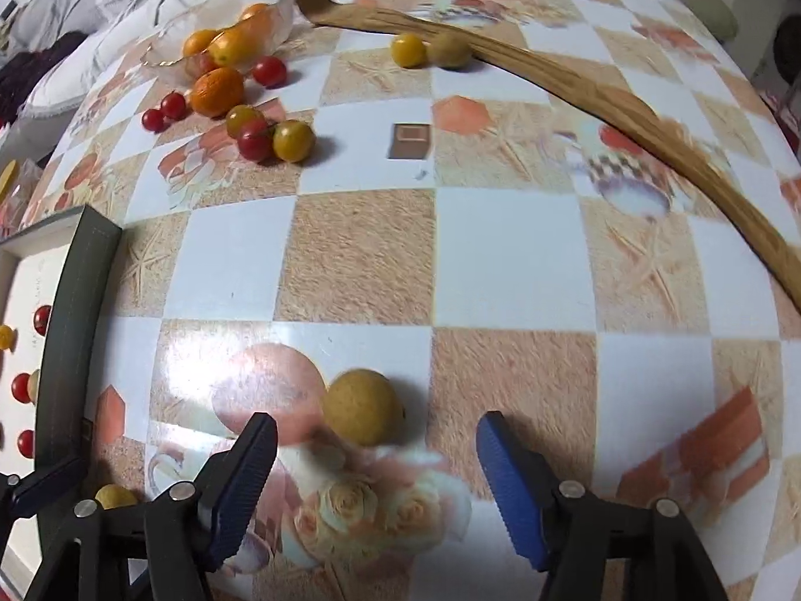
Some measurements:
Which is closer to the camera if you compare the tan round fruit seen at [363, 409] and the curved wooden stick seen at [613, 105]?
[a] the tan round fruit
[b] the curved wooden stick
a
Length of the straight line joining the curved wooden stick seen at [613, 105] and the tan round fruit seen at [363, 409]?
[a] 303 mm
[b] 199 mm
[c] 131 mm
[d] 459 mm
b
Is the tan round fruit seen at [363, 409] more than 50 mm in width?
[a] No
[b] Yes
a
